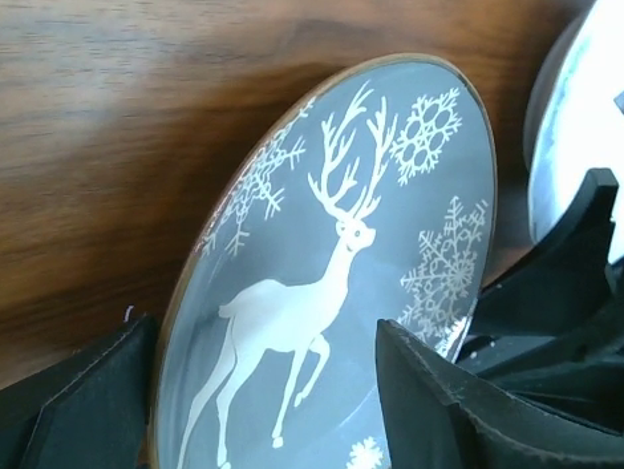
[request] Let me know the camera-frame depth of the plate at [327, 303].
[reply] It's about 8.4 inches away.
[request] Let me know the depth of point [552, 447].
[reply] It's about 2.5 inches away.
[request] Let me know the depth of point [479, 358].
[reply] It's about 14.2 inches away.
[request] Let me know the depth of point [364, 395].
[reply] It's about 10.1 inches away.
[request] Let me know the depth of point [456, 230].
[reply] It's about 10.3 inches away.
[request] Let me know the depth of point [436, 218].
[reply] It's about 9.8 inches away.
